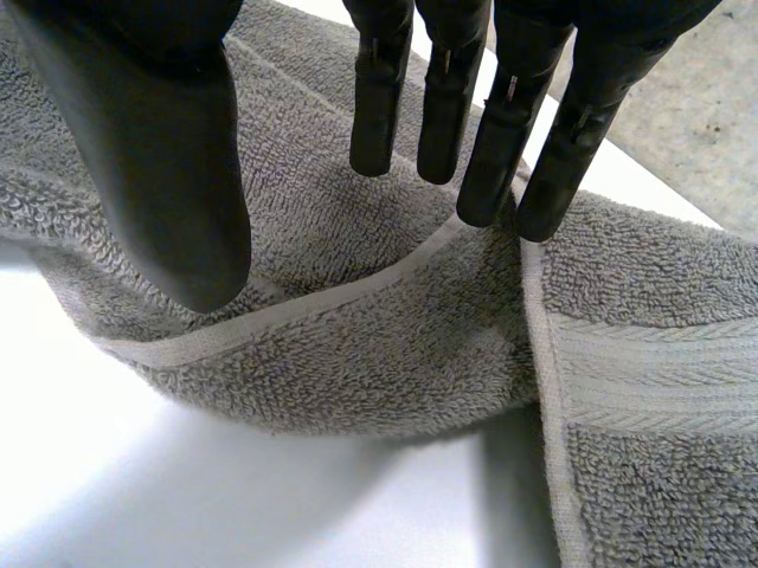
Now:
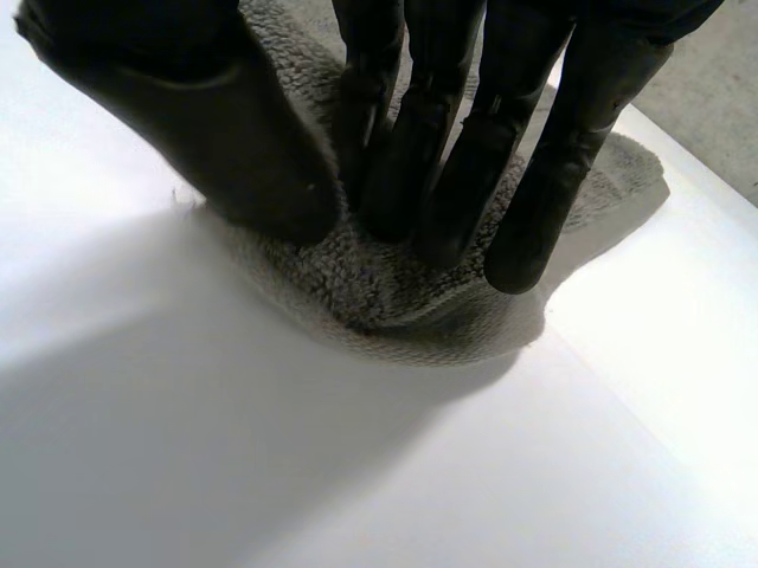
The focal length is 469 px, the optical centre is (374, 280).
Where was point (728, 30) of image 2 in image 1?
out of view
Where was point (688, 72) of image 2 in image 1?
[734, 161]
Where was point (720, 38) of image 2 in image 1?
out of view
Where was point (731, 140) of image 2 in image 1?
out of view
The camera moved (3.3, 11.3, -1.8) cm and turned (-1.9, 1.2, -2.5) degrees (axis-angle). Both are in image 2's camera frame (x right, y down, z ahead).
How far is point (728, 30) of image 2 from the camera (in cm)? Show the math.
Same point in image 1: out of view, so can't triangulate
Estimated depth ≈ 52.6 cm
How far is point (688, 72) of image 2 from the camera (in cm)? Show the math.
Same point in image 1: (734, 161)
Lens distortion: small
With the camera's turn undone = (734, 161) rotated by (1.9, -1.2, 2.5) degrees = (727, 162)
Disparity in y = 162 - 72 = 90 px
Pixels from centre = 162 - 280 = -118 px
Depth = (focal length × move down - pixels from centre × move ahead) / disparity = (469 × 11.3 - (-118) × (-1.8)) / 90 = (5299.7 - 212.4) / 90 = 5087.3 / 90 = 56.5 cm
